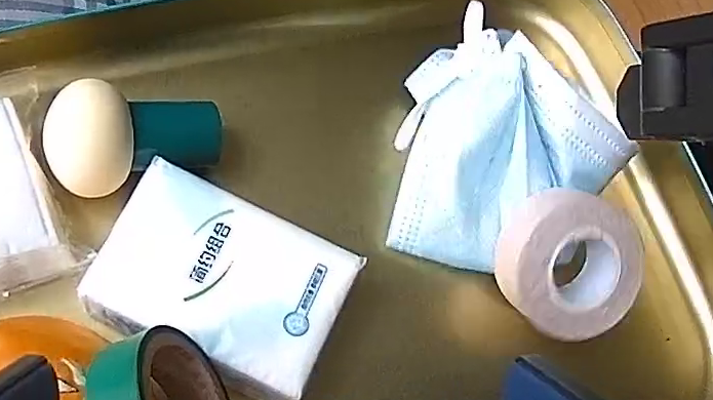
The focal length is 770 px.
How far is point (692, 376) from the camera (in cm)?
25.7
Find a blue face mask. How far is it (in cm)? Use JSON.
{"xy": [499, 129], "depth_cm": 24.9}
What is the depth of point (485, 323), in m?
0.262
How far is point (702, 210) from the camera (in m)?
0.262
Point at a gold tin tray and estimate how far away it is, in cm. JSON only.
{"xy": [305, 60], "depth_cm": 29.2}
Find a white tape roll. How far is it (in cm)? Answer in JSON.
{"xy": [538, 245], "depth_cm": 23.3}
